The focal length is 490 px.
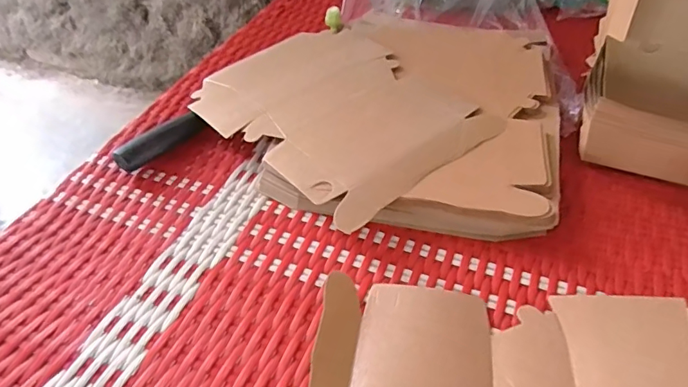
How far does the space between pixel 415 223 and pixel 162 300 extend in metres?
0.202

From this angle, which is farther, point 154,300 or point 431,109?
point 431,109

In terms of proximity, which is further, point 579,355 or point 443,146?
point 443,146

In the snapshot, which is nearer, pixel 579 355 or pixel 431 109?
pixel 579 355

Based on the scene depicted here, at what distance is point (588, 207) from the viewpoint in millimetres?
419

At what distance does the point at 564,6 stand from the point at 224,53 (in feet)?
1.524

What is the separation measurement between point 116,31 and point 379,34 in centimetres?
157.2

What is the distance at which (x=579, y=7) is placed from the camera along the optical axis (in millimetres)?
669

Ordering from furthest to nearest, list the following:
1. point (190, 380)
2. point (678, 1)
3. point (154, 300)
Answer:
point (678, 1) > point (154, 300) > point (190, 380)

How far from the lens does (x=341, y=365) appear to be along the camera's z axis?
32.0cm

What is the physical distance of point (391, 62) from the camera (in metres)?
0.540

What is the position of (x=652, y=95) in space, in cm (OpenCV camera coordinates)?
(29.5, -9.4, 46.8)

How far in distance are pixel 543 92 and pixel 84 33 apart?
191.3cm

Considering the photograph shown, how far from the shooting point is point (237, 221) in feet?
1.379

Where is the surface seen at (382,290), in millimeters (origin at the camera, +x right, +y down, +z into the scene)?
(29, 73, 365)

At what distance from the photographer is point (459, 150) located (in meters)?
0.436

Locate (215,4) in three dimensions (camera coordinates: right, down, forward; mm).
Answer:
(-414, -609, 1579)

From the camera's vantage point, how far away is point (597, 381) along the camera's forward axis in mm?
302

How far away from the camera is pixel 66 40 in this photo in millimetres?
1938

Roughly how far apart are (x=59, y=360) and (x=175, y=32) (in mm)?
1599

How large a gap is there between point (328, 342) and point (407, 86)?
288mm

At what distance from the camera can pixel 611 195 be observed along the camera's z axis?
0.428 meters

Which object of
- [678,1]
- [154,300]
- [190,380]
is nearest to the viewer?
[190,380]
